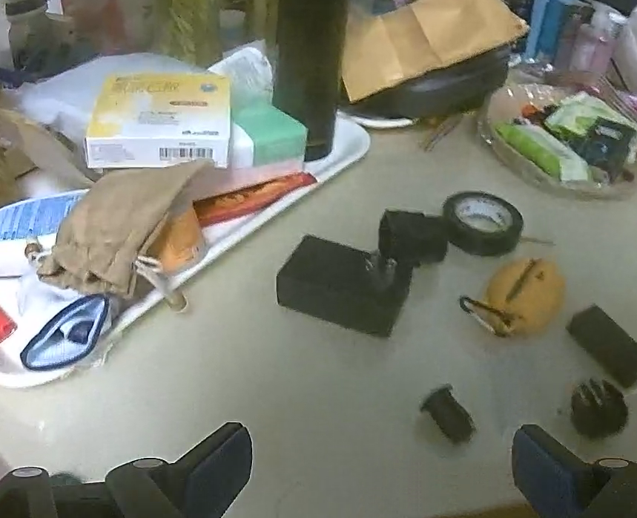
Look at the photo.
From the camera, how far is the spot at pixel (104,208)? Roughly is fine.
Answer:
14 inches, roughly.
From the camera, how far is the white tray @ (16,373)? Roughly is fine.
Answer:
12 inches, roughly.
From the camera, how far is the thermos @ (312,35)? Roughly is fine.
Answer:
18 inches, roughly.
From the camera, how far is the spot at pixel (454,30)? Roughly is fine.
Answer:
21 inches, roughly.
